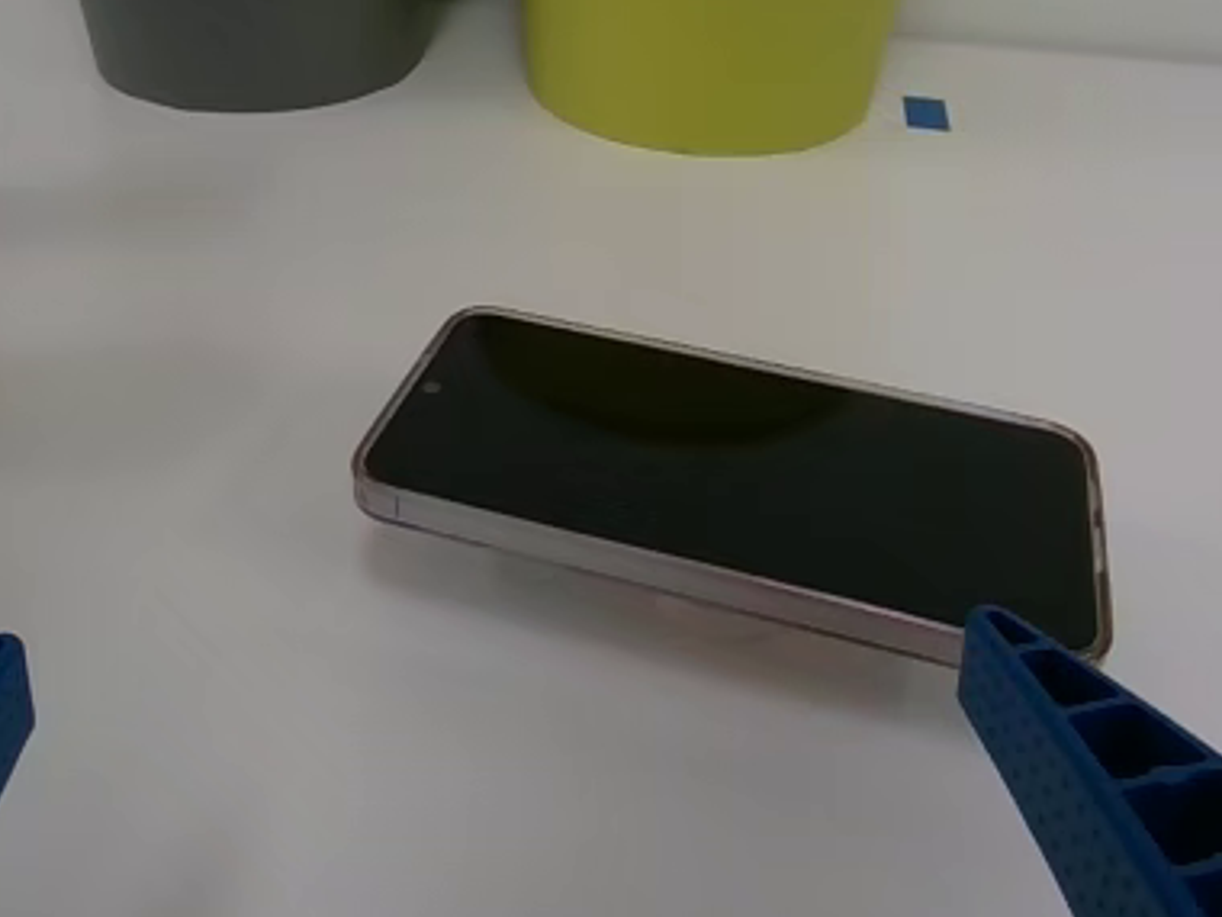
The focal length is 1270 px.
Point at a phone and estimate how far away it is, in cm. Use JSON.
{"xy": [738, 481], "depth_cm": 28.4}
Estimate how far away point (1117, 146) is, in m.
0.55
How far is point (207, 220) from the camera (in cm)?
46.7
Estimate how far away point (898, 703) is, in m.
0.28
